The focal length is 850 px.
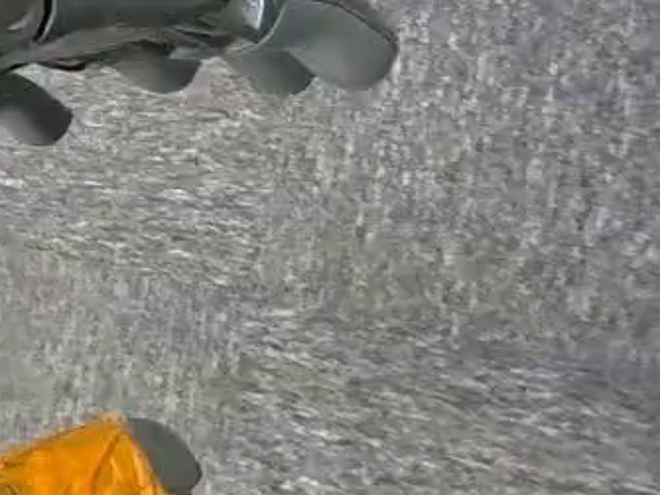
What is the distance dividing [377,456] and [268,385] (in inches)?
4.03

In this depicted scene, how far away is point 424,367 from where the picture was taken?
0.587 meters

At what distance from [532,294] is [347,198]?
151mm

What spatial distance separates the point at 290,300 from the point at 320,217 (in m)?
0.066

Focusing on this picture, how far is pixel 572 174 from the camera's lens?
21.89 inches

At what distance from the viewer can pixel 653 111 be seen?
0.537 meters

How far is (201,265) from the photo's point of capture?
0.694 metres

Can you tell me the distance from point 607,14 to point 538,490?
11.53 inches

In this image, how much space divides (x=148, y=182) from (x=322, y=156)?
0.174 m

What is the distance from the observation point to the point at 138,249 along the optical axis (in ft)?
2.396

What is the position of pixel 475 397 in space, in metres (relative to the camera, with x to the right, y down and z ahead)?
(0.091, 0.098, 0.567)

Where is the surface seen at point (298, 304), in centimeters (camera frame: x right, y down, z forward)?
(-2.7, 4.3, 64.3)

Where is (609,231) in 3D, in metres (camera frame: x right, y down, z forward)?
(0.162, -0.008, 0.541)

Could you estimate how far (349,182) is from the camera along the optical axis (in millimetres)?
636

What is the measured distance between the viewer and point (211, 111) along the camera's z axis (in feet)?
2.332

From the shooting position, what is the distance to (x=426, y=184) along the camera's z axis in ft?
1.987

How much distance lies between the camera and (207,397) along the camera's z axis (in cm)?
67.4
